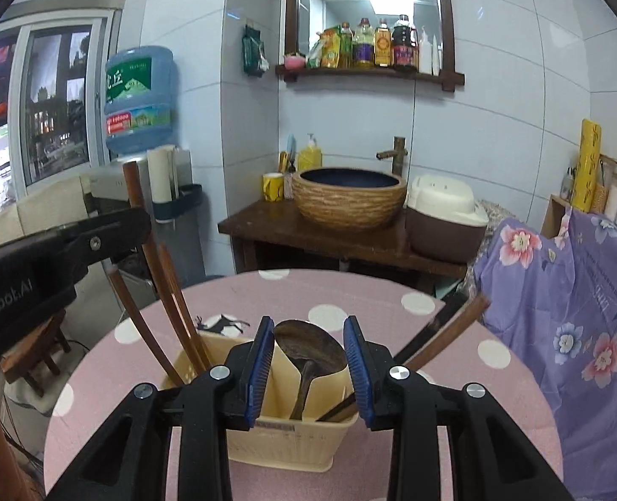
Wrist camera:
Between point (x=125, y=226) and point (x=210, y=383), what's the distance, in centimetres?
7.8

the depth at point (x=473, y=375), in centimetres?
31.6

Along the viewing direction, how far away is point (x=279, y=261), in centimetres?
99.0

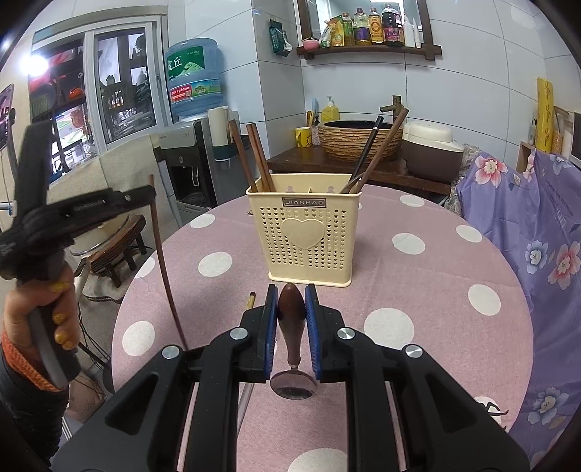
Between point (x=154, y=301) and point (x=193, y=230), what's the distance, in centimetres?
23.2

the depth at point (x=245, y=83), in centimetres?
86.2

Along the viewing direction, how far away is point (x=207, y=246), in centimetres?
46.2

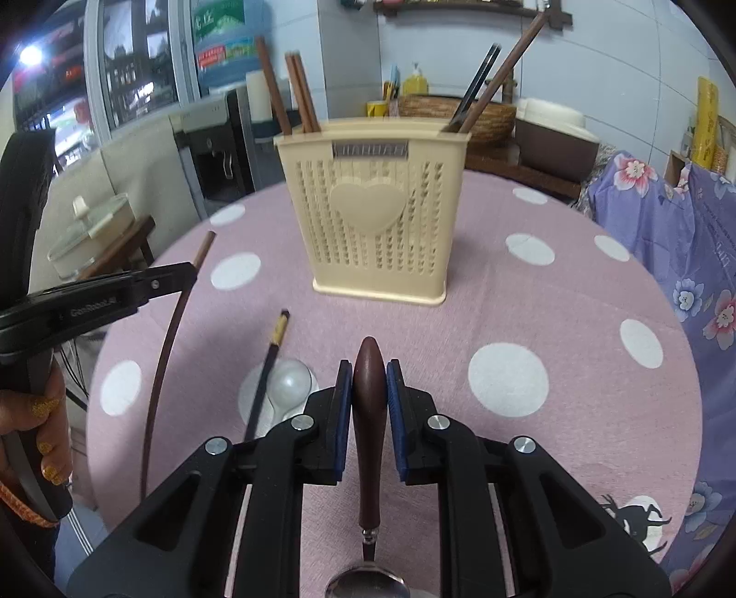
Between point (x=409, y=84) and point (x=471, y=399), what's the distance, in centimetres?
116.0

the depth at point (x=373, y=282), in centimetres?
26.6

Along the viewing direction, how far away is point (x=196, y=407), in centimetres?
19.4

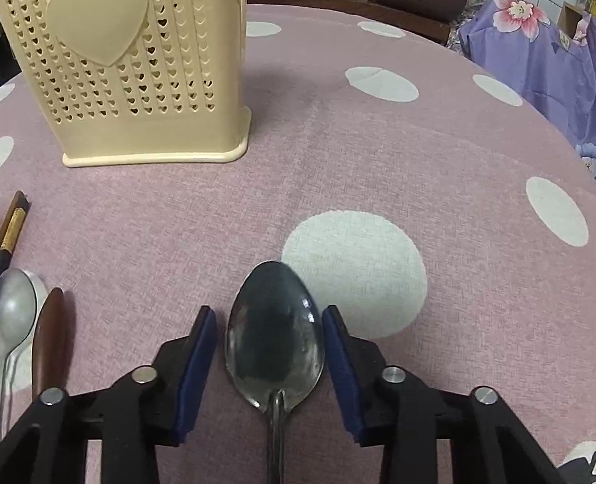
Between point (x=430, y=452) and point (x=389, y=409), what's the distance, in centimetres?
1.9

the depth at point (x=324, y=221), in centimetres?
16.4

Along the viewing direction, how far away is point (x=185, y=466), in centimetres?
9.3

